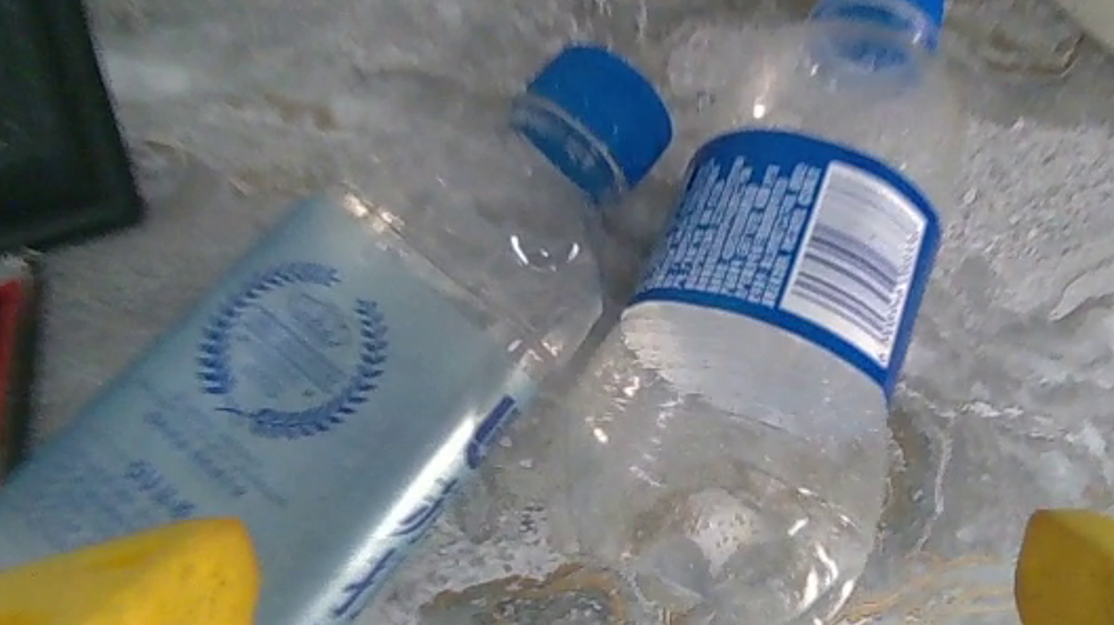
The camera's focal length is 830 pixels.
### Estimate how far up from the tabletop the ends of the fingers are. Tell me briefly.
The tips are 9.8 cm up.

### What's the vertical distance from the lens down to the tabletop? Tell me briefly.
The camera is at 19.5 cm.

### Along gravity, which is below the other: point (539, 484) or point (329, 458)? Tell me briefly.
Point (539, 484) is lower.

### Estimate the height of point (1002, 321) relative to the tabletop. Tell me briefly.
Its height is 0.0 cm.

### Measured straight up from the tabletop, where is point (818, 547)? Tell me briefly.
It's 5.6 cm up.

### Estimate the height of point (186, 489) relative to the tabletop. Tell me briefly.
It's 5.7 cm up.

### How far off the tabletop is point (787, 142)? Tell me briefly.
Its height is 5.2 cm.

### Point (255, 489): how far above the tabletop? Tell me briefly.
Its height is 5.7 cm.

